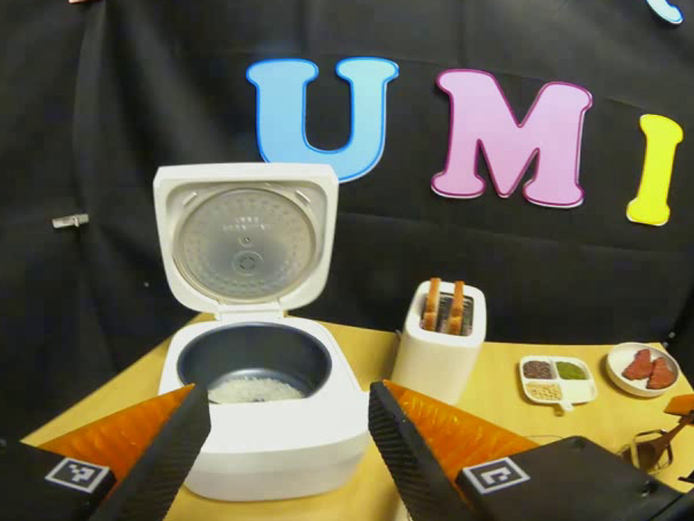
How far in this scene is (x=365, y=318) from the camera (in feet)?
2.842

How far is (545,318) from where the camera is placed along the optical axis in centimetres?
78.8

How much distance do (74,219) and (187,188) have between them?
0.639 metres

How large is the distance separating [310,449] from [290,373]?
26.0cm

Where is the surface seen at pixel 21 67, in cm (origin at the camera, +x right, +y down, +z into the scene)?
(-75.8, -51.0, 49.1)

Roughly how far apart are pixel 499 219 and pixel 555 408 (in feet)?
1.484

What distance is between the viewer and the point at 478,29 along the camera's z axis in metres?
0.602

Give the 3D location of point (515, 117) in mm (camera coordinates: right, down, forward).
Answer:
(366, -319, 659)

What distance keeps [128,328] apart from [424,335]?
0.859 m

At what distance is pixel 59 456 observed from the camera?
0.215 ft

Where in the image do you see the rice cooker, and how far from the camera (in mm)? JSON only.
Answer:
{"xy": [260, 462], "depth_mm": 278}

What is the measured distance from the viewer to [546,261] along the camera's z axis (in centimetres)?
74.2

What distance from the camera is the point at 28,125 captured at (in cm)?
57.8

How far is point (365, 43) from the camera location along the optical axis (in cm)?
64.9

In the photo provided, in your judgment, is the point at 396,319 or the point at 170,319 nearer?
the point at 396,319

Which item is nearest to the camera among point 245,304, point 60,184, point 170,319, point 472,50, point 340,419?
point 340,419

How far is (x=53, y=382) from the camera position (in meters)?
0.756

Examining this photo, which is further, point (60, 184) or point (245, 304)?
point (60, 184)
